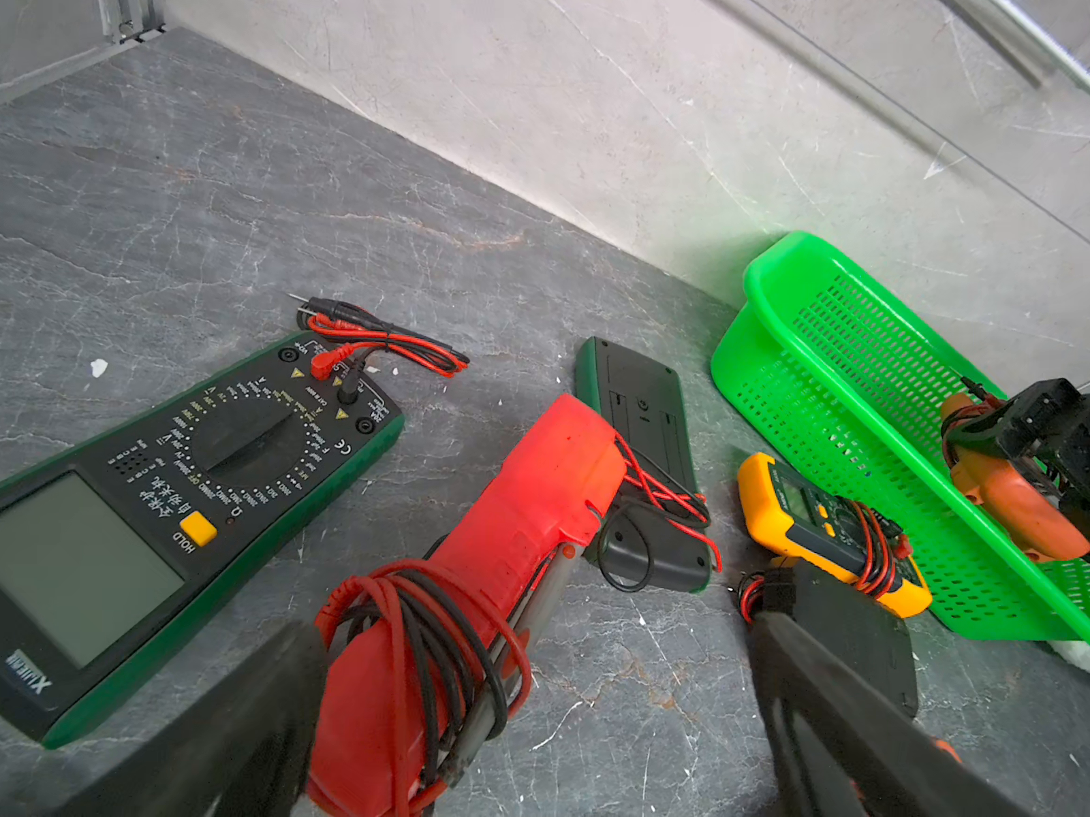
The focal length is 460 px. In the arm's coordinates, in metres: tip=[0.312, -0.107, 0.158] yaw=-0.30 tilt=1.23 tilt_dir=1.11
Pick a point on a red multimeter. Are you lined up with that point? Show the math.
Red multimeter: pixel (508, 539)
Going straight down, the gripper lands at: (447, 705)
Error right in the image ≈ 0.017 m
Error up in the image ≈ 0.053 m
Image right, in the arm's axes = (cos(yaw), sin(yaw)) = (cos(-0.30), sin(-0.30)) = (0.955, -0.296)
Image up, in the arm's axes = (-sin(yaw), cos(yaw)) = (0.296, 0.955)
Move = error right × image right + error up × image up = 0.017 × (0.955, -0.296) + 0.053 × (0.296, 0.955) = (0.032, 0.046) m
New position = tip + move = (0.312, -0.107) + (0.032, 0.046) = (0.344, -0.061) m
Length of the move = √(0.032² + 0.046²) = 0.056 m
Lined up (within 0.02 m)? 0.056 ≥ 0.02, so no
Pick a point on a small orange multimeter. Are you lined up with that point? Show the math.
Small orange multimeter: pixel (1017, 509)
Going straight down, the gripper lands at: (447, 705)
Error right in the image ≈ 0.418 m
Error up in the image ≈ 0.142 m
Image right, in the arm's axes = (cos(yaw), sin(yaw)) = (cos(-0.30), sin(-0.30)) = (0.955, -0.296)
Image up, in the arm's axes = (-sin(yaw), cos(yaw)) = (0.296, 0.955)
Move = error right × image right + error up × image up = 0.418 × (0.955, -0.296) + 0.142 × (0.296, 0.955) = (0.441, 0.012) m
New position = tip + move = (0.312, -0.107) + (0.441, 0.012) = (0.753, -0.095) m
Length of the move = √(0.441² + 0.012²) = 0.441 m
Lined up (within 0.02 m)? 0.441 ≥ 0.02, so no
